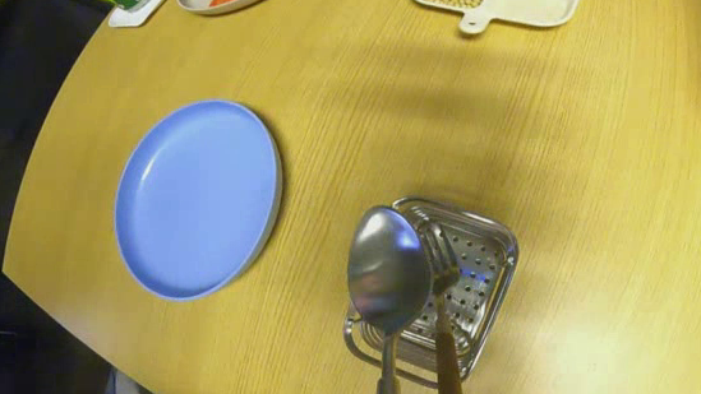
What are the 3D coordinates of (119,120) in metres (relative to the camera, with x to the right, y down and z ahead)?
(-0.290, -0.130, 0.471)

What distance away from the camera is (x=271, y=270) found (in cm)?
33.8

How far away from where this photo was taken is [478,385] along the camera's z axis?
0.825 feet

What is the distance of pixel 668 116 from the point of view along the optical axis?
0.27 meters

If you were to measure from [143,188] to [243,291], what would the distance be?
177mm

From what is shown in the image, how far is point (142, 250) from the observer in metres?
0.39

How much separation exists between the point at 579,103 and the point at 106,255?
1.631 ft

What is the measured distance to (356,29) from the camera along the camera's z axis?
385 mm

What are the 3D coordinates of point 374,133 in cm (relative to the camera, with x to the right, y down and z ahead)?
(1.9, -6.1, 34.1)

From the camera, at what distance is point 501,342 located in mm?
255

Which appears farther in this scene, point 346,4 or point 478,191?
point 346,4

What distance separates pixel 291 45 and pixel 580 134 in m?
0.29

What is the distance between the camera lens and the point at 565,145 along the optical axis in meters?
0.29

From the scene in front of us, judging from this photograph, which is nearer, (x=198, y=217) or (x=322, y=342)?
(x=322, y=342)

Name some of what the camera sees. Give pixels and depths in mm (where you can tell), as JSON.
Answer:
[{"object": "spoon", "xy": [387, 269], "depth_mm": 163}, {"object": "blue plate", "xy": [199, 198], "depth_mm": 380}, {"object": "wire cutlery holder", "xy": [483, 272]}, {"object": "fork", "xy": [448, 372]}]

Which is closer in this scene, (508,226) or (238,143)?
(508,226)

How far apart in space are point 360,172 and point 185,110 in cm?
19.7

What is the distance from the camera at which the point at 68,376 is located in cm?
113.9
